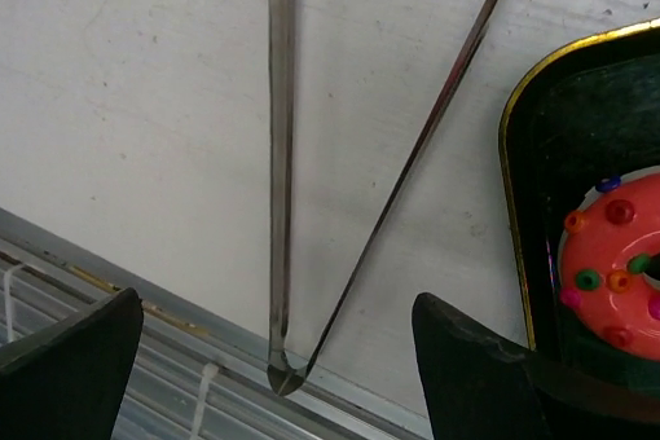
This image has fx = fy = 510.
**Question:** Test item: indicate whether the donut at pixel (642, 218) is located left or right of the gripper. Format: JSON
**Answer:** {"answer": "right"}

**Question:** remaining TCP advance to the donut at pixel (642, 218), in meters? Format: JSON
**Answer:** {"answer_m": 0.025}

